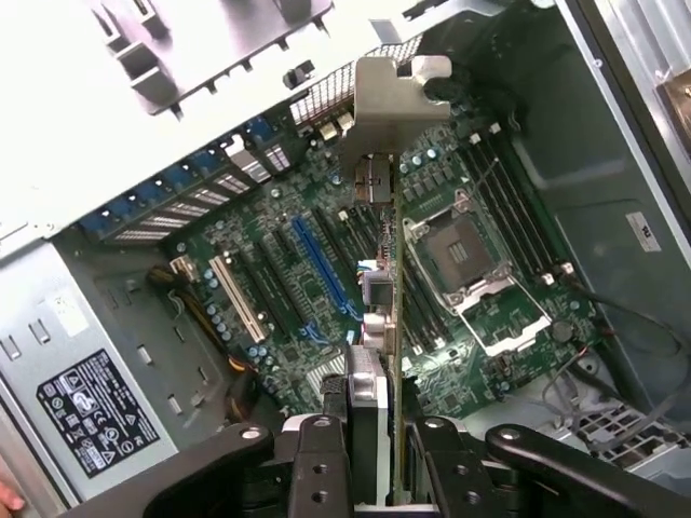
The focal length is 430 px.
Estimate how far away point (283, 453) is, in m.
0.100
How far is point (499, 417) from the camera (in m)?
0.410
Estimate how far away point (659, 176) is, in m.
0.248
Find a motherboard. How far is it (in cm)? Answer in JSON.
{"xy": [276, 261], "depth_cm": 39.3}
